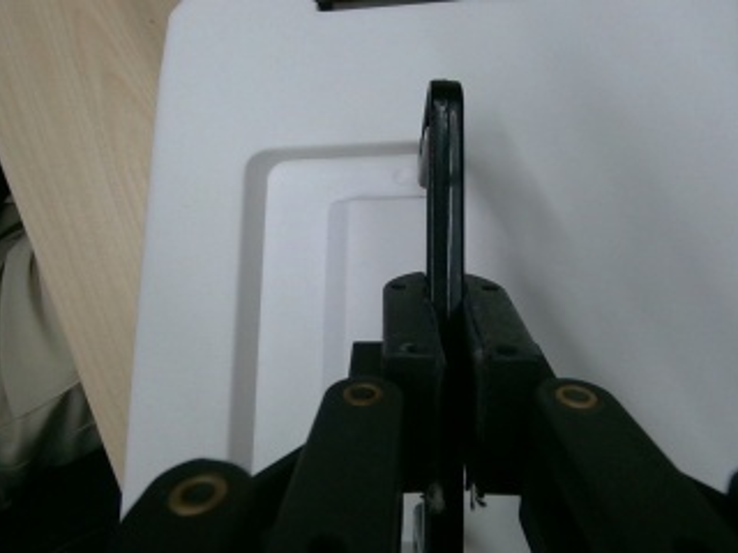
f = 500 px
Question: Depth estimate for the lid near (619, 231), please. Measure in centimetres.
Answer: I'd say 11.0 cm.

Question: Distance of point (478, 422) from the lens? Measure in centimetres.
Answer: It's 7.3 cm away.

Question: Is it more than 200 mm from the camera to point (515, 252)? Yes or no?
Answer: No

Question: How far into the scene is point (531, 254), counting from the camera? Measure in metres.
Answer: Approximately 0.116 m.

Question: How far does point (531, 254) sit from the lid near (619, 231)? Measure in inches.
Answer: I'd say 0.8 in.

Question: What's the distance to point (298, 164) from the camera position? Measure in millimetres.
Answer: The depth is 143 mm.

